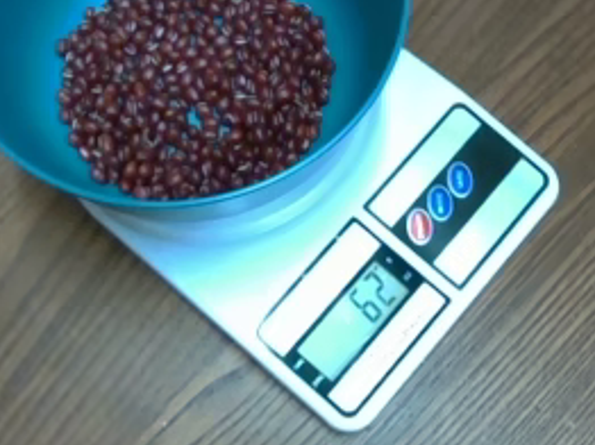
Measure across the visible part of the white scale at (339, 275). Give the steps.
Physical size ~ 15.1 cm
Edges: (218, 326), (439, 76)
Size in pixels = sqrt((439 - 218)**2 + (326 - 76)**2) = 334 px
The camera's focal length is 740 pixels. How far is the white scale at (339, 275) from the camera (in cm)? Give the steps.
Distance = focal length * physical size / size in pixels = 740 * 15.1 / 334 = 33.5 cm
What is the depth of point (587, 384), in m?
0.321
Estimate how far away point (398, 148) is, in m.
0.328
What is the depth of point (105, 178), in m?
0.300
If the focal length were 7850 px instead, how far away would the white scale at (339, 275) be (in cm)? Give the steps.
Distance = focal length * physical size / size in pixels = 7850 * 15.1 / 334 = 354.9 cm
